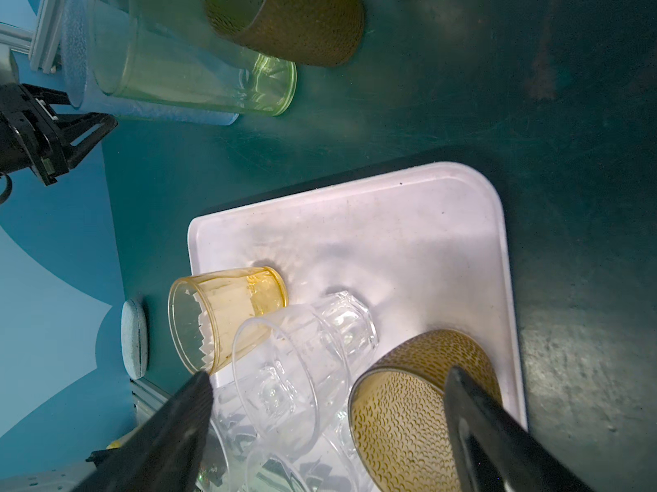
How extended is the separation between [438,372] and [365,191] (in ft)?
0.43

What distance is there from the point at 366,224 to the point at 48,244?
71.0 centimetres

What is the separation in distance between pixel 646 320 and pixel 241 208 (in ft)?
1.02

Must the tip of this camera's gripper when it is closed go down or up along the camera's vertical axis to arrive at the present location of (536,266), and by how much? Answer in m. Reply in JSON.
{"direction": "up", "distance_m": 0.033}

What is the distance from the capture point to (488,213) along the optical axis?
172mm

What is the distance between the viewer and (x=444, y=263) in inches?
7.64

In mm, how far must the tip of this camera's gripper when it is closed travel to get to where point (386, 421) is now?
108

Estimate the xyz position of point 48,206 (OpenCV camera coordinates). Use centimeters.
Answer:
(-59.2, -7.9, 56.6)

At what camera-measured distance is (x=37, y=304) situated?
56.3 centimetres

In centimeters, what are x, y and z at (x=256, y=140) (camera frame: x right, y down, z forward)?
(-7.8, -11.0, 29.5)

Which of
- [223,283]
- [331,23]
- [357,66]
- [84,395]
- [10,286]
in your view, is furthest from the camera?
[84,395]

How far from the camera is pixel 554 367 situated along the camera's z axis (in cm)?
17.0

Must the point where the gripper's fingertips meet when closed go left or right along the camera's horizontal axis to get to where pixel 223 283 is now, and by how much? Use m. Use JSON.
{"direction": "left", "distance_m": 0.090}

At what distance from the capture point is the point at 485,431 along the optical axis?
0.08m

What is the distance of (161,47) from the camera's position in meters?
0.15

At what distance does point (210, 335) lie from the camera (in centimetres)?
24.2

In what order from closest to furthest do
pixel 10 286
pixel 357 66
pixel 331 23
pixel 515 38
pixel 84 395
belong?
pixel 515 38 < pixel 331 23 < pixel 357 66 < pixel 10 286 < pixel 84 395

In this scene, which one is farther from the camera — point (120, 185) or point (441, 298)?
point (120, 185)

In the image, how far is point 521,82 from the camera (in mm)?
154

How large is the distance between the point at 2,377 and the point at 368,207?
0.77 m

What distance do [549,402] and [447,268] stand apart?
90 mm

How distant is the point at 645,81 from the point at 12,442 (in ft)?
3.14

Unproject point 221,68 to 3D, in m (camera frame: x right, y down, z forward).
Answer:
(-0.078, -0.122, 0.192)

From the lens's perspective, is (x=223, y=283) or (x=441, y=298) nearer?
(x=441, y=298)

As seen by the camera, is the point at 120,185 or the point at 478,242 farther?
the point at 120,185

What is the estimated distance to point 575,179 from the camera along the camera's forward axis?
149 mm

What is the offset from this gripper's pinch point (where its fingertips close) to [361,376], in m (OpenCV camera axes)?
(0.021, 0.020, 0.054)
